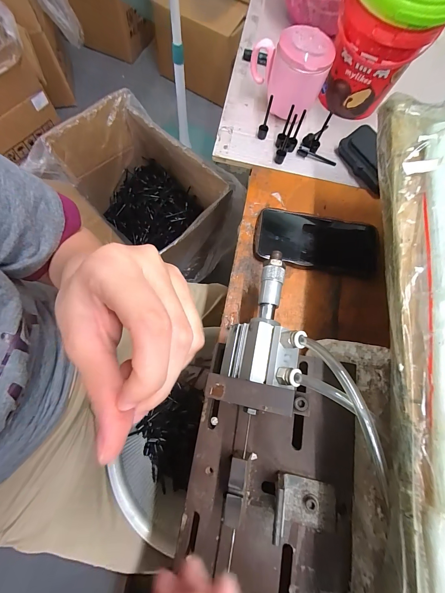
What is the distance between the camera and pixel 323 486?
227 millimetres

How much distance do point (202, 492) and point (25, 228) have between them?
29.4 centimetres

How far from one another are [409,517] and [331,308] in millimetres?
224

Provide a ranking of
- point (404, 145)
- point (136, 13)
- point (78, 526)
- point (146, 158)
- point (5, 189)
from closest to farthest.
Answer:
point (5, 189) < point (404, 145) < point (78, 526) < point (146, 158) < point (136, 13)

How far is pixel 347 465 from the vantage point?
23.5 cm

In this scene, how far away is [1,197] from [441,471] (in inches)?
14.14

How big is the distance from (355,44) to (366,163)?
152mm

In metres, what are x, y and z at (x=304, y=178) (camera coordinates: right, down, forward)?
(0.125, -0.180, 0.397)

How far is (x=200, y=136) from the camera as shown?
1.230 m

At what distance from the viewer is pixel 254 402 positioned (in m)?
0.202

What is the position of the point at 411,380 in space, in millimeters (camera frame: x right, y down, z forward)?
(126, 56, 173)

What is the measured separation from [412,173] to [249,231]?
18.8 cm

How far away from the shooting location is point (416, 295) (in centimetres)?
19.0

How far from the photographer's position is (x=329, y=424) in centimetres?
24.9

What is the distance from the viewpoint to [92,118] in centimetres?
77.2

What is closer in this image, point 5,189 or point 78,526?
point 5,189

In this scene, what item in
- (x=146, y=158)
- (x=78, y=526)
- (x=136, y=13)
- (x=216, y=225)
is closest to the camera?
(x=78, y=526)

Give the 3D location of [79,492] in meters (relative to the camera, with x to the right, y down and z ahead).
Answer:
(-0.221, 0.303, 0.402)

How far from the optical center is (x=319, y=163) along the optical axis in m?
0.405

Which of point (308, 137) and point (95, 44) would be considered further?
point (95, 44)

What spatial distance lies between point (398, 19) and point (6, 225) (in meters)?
0.479

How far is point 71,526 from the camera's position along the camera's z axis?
1.264ft

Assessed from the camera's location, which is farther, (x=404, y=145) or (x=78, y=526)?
(x=78, y=526)
